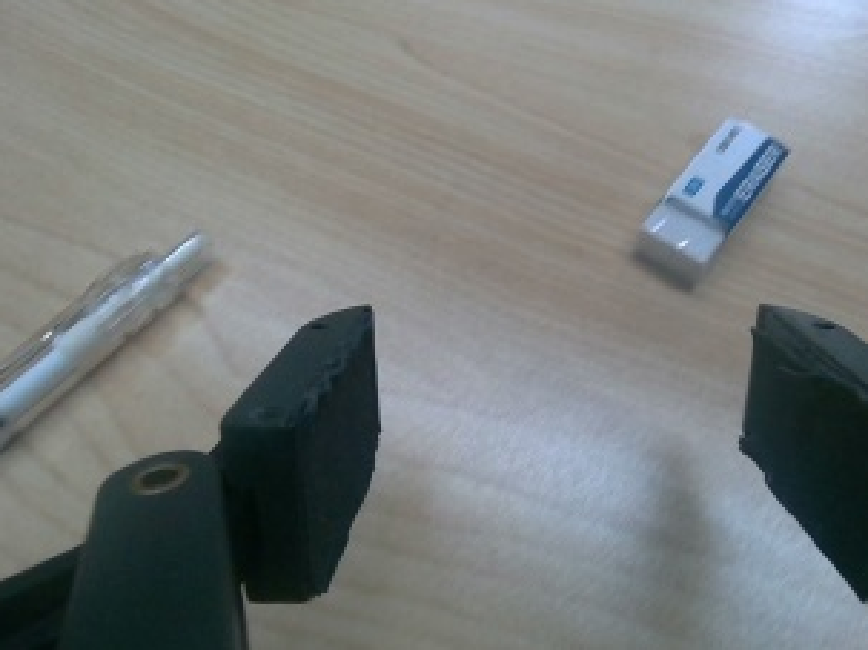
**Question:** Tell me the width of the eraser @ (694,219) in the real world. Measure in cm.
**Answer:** 1.7 centimetres.

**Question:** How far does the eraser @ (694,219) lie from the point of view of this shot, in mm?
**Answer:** 142 millimetres.

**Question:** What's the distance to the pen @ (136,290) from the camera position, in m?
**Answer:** 0.137 metres.

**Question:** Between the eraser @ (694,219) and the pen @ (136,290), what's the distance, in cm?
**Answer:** 12.6 centimetres.

